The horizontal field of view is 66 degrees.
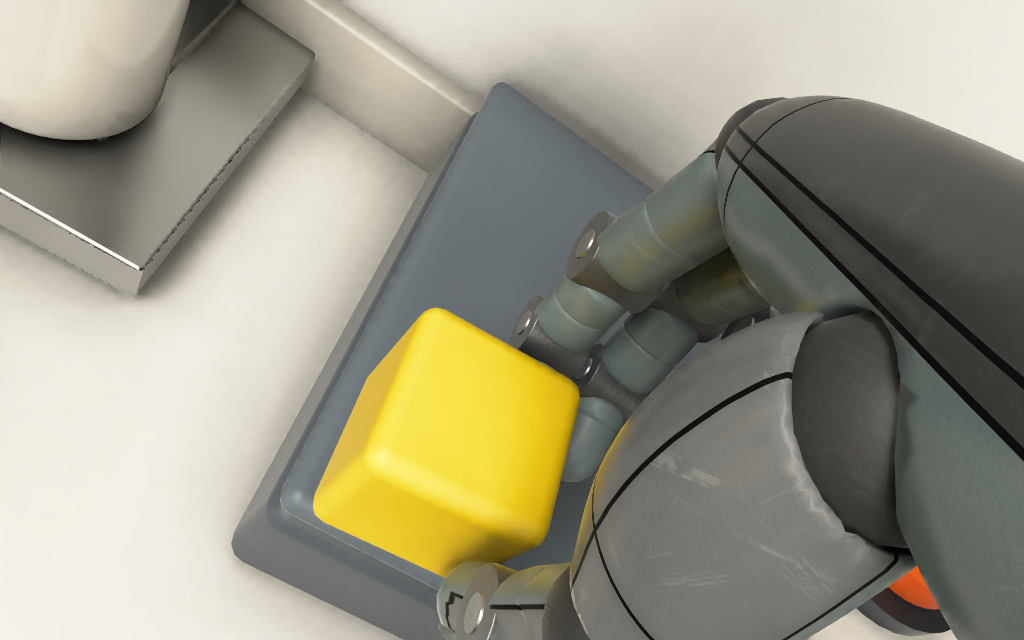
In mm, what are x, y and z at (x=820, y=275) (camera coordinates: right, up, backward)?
(37, 5, -96)

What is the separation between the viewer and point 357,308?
13.29 inches

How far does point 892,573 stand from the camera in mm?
87

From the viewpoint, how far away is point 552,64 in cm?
36.0

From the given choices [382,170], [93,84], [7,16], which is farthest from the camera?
[382,170]

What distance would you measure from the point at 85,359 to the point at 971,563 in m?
0.295

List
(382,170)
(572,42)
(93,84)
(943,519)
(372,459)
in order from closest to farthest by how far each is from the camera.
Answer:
(943,519) < (372,459) < (93,84) < (572,42) < (382,170)

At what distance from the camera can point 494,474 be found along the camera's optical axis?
17.0 centimetres

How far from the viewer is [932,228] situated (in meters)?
0.084

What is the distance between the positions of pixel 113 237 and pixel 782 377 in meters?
0.268

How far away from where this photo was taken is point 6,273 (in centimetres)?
28.8

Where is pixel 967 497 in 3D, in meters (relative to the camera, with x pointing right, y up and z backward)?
(0.039, -0.015, -0.067)

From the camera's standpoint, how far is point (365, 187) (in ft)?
1.280

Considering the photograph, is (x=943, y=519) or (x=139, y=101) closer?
(x=943, y=519)

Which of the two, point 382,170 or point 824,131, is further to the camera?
point 382,170

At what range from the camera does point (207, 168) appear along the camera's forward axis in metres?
0.319

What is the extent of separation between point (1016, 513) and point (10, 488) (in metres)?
0.286

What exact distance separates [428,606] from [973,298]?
0.219 metres

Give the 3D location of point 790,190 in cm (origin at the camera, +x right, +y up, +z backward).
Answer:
(3.8, 1.8, -10.8)

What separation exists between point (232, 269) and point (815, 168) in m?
0.278

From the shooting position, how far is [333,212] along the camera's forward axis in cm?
37.4

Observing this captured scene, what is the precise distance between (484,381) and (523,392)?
0.033 feet

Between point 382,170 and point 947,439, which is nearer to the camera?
point 947,439
